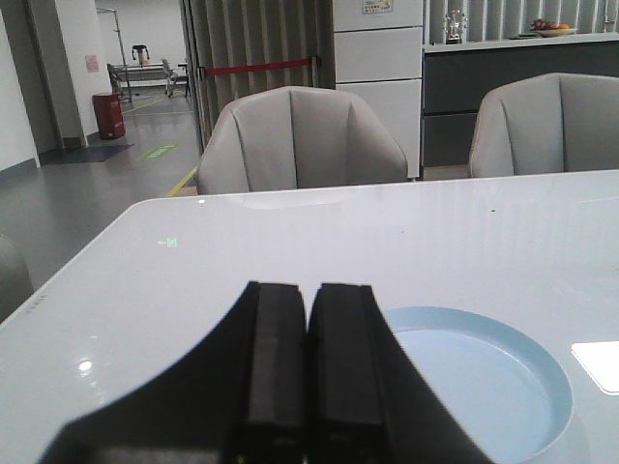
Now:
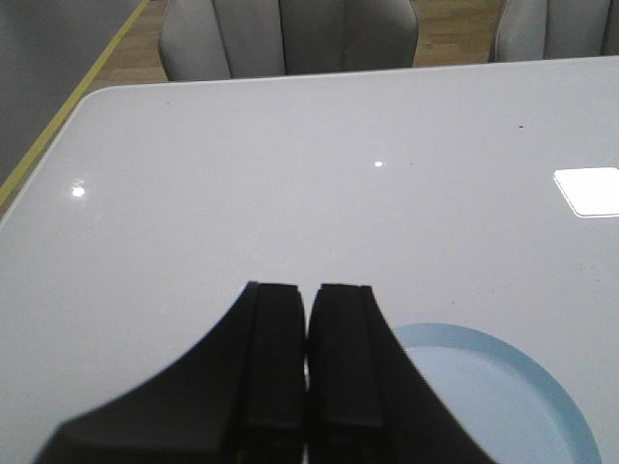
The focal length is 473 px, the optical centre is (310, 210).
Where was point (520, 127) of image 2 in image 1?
[493, 211]
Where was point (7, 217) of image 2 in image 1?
[61, 271]
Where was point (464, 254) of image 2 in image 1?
[448, 281]
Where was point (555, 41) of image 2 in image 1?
[522, 171]
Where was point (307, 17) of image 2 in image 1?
[316, 160]
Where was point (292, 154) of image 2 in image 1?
[302, 230]
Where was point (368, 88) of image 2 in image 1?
[365, 194]
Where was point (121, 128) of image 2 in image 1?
[161, 220]
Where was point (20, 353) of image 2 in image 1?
[65, 346]
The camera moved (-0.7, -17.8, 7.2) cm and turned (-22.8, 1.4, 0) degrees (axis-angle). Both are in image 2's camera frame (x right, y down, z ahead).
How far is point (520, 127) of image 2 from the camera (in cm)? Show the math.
Match in image 1: (493, 211)
Lens distortion: small
Corrected for the turn = (493, 211) rotated by (22.8, -1.4, 0) degrees = (494, 13)
Shift in y = 13 - 127 = -114 px
Pixels from centre = 13 - 210 = -197 px
Depth = (focal length × move down - pixels from centre × move ahead) / shift = (473 × (-17.8) - (-197) × 7.2) / (-114) = (-8419.4 - (-1418.4)) / (-114) = -7001 / (-114) = 61.4 cm
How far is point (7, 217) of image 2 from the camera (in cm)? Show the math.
Match in image 1: (61, 271)
Lens distortion: small
Corrected for the turn = (61, 271) rotated by (22.8, -1.4, 0) degrees = (38, 79)
Shift in y = 79 - 217 = -138 px
Pixels from centre = 79 - 210 = -131 px
Depth = (focal length × move down - pixels from centre × move ahead) / shift = (473 × (-17.8) - (-131) × 7.2) / (-138) = (-8419.4 - (-943.2)) / (-138) = -7476.2 / (-138) = 54.2 cm
